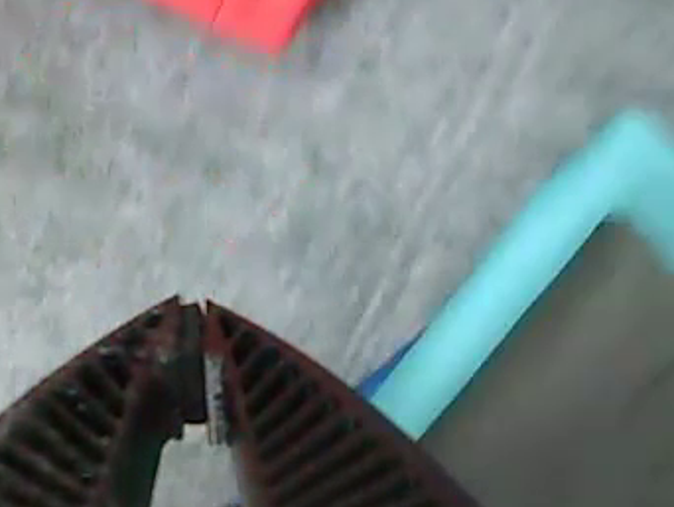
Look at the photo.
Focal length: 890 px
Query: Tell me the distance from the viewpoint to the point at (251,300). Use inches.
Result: Approximately 9.9 in.
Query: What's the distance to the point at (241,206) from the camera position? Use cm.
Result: I'd estimate 23.9 cm.
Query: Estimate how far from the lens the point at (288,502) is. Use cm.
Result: I'd estimate 9.7 cm.
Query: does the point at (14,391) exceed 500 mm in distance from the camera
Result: nope
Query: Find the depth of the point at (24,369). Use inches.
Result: Its depth is about 10.1 in.
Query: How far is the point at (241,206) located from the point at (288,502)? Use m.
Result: Around 0.149 m.
